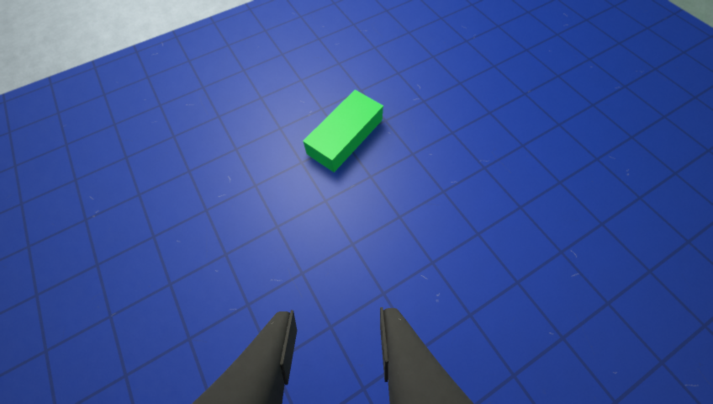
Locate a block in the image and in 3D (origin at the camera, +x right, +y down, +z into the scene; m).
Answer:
(343,130), at (-0.014, -0.074, 0.346)

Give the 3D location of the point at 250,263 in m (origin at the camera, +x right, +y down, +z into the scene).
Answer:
(-0.099, 0.057, 0.311)

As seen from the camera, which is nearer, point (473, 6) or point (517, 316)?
point (517, 316)

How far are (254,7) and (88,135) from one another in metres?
0.273

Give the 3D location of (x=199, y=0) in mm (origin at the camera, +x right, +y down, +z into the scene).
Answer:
(-866, -1113, 1842)

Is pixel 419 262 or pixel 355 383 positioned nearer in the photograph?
pixel 355 383

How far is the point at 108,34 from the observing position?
68.19 inches

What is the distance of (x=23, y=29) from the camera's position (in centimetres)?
176.3

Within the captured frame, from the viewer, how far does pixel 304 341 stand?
0.280 metres

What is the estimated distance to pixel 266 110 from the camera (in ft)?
1.283

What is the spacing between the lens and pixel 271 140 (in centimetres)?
37.2

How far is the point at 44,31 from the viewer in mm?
1754

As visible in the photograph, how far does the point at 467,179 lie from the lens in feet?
1.133

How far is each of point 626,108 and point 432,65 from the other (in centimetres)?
22.6

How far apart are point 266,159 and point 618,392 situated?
1.221 ft

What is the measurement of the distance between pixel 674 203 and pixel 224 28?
564 mm

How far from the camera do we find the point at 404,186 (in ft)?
1.126
